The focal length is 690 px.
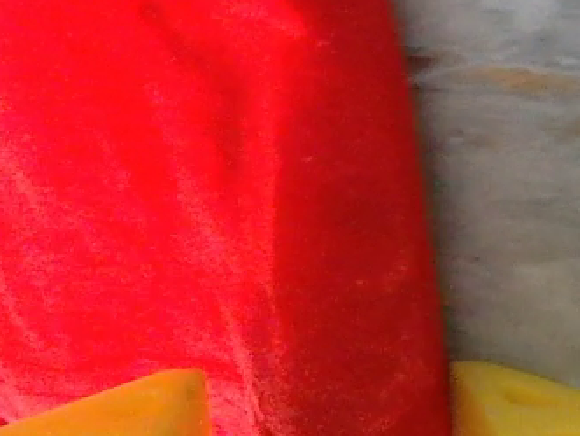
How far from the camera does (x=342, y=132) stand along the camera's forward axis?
82 millimetres

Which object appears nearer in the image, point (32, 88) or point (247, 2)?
point (247, 2)

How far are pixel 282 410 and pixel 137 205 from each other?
0.042m

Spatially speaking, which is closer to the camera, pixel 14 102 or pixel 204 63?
pixel 204 63

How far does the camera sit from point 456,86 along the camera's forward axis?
0.079 meters

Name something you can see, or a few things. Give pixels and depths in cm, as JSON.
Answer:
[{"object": "red t-shirt", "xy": [72, 34], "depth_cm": 10.6}]

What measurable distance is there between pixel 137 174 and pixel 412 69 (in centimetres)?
5.1

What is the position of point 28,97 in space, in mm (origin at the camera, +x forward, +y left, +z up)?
(116, 44, 21)

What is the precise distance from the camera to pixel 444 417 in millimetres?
92

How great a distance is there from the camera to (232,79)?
0.091 m

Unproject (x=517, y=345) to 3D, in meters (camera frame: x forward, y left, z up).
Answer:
(0.090, -0.030, -0.016)

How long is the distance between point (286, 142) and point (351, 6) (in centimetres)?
1.9

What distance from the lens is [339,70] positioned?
80 millimetres

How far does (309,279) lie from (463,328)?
0.89 inches

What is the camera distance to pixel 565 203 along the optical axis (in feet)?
0.254

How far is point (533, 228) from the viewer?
0.081 metres

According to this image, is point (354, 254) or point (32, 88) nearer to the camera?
point (354, 254)

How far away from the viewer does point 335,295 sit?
88mm
